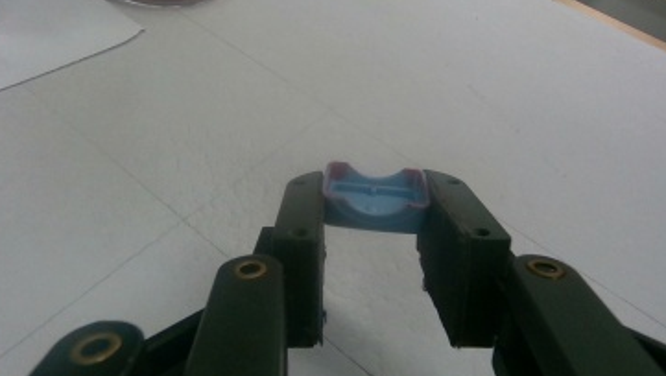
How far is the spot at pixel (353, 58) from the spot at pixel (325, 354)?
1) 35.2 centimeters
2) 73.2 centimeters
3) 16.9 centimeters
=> 3) 16.9 centimeters
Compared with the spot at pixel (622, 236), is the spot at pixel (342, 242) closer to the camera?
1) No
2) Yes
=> 2) Yes
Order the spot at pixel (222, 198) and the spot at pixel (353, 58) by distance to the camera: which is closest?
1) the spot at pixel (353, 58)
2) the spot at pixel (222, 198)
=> 2) the spot at pixel (222, 198)
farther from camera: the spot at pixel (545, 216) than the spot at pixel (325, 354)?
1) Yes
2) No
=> 1) Yes
